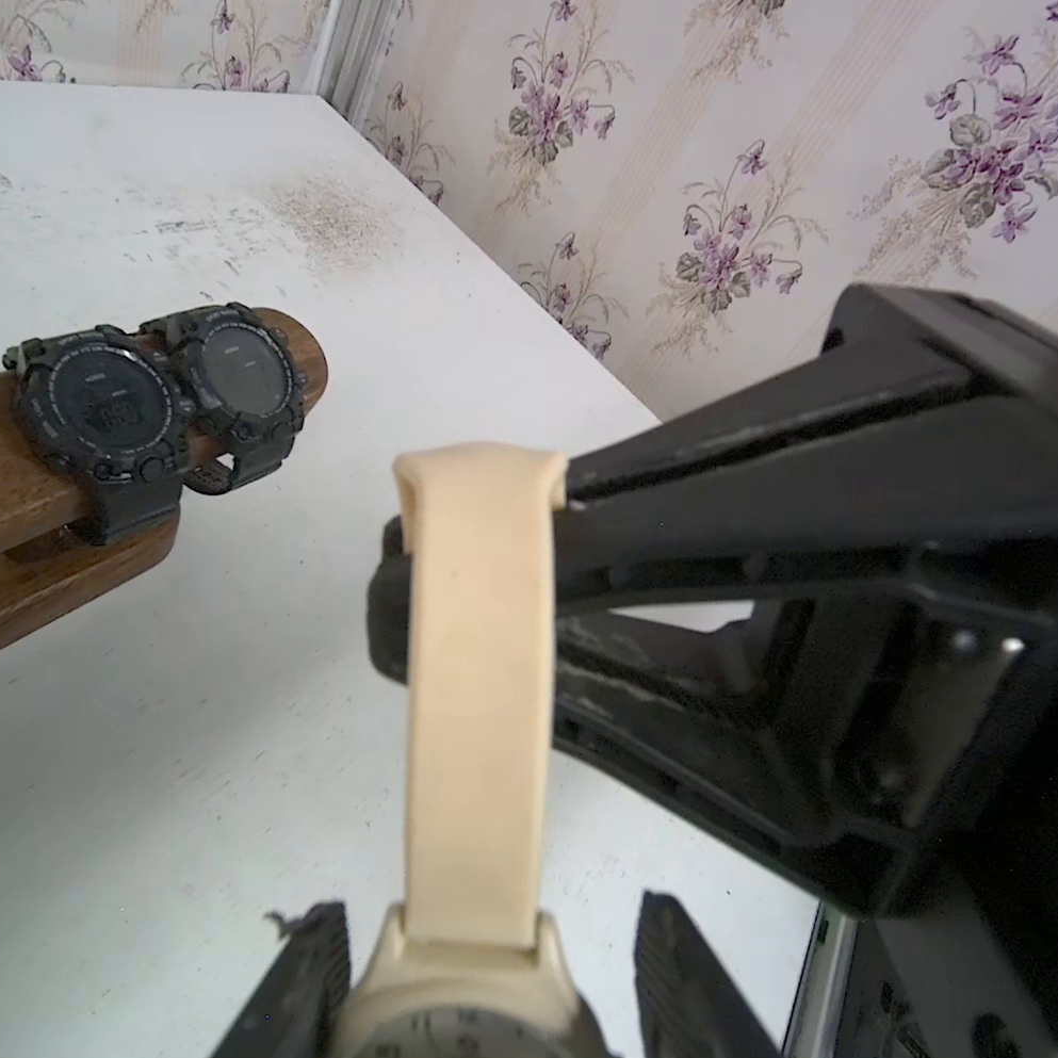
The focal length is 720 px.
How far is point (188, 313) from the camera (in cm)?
27.4
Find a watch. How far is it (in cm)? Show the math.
Location: (102, 410)
Edge pixels: (43, 458), (177, 387)
Size in the image = √((177 - 43)² + (458 - 387)²) = 152 px
Real size ≈ 4.8 cm
Depth = focal length · real size / size in the image = 720 · 4.8 / 152 = 22.7 cm
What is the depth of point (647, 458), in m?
0.094
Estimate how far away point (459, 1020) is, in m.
0.071
